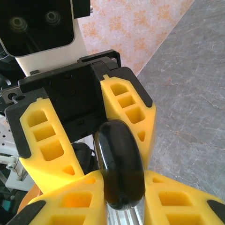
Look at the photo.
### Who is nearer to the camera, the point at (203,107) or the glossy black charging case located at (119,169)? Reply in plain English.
Checking the point at (203,107) against the glossy black charging case located at (119,169), the one with less depth is the glossy black charging case located at (119,169).

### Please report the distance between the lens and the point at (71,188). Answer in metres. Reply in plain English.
The depth of the point at (71,188) is 0.073 metres.

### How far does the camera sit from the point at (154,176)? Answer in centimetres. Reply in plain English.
The range from the camera to the point at (154,176) is 8.1 centimetres.

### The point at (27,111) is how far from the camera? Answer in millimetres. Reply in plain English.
The point at (27,111) has a depth from the camera of 111 millimetres.

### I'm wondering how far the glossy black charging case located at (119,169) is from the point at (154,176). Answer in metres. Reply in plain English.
The actual distance between the point at (154,176) and the glossy black charging case located at (119,169) is close to 0.017 metres.

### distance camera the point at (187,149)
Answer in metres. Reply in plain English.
Seen from the camera, the point at (187,149) lies at a depth of 0.380 metres.

